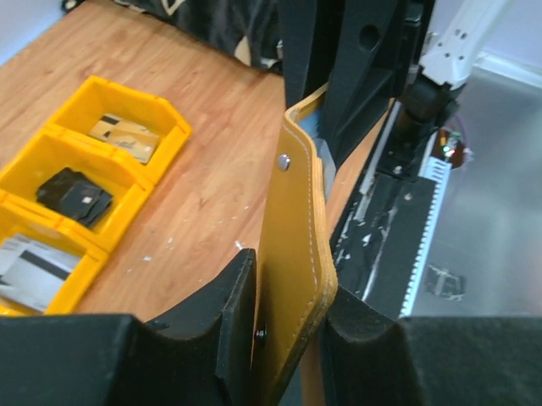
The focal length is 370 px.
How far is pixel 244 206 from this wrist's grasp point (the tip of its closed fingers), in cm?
42.9

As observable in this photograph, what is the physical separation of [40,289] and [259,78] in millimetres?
514

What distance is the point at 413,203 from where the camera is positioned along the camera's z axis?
0.591 meters

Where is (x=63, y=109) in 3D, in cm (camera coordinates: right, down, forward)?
(-31.7, -14.3, 55.9)

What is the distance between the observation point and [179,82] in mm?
700

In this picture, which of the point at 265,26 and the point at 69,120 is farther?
the point at 265,26

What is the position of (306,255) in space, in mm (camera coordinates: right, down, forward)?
(9, 13, 94)

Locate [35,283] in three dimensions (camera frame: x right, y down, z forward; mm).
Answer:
(-313, 108, 483)

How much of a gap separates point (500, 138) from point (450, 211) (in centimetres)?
20.7

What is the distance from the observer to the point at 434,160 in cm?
63.7

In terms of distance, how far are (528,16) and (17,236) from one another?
966mm

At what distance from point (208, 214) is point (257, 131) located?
18.2cm

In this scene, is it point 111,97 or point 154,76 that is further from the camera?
point 154,76

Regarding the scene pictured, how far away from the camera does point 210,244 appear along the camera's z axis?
1.783 feet

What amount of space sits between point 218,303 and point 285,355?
0.021 metres

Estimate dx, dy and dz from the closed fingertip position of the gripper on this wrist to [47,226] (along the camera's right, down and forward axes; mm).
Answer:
(-285, 10, 313)

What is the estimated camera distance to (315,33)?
0.152 metres

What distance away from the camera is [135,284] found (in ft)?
1.670

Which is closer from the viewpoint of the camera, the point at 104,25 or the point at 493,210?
the point at 493,210

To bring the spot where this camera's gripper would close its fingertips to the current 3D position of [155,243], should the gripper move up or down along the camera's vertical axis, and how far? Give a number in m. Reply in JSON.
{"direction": "down", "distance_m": 0.039}

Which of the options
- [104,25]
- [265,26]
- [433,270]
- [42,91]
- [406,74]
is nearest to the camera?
[406,74]

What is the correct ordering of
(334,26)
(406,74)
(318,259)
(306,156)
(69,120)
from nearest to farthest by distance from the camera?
(318,259)
(306,156)
(334,26)
(406,74)
(69,120)

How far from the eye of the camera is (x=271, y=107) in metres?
0.680

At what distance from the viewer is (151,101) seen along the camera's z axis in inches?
22.55

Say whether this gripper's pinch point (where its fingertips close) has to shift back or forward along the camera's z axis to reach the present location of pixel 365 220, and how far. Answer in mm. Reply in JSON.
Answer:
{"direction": "forward", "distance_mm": 425}

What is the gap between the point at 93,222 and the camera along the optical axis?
53.7cm

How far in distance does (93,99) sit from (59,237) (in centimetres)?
24.9
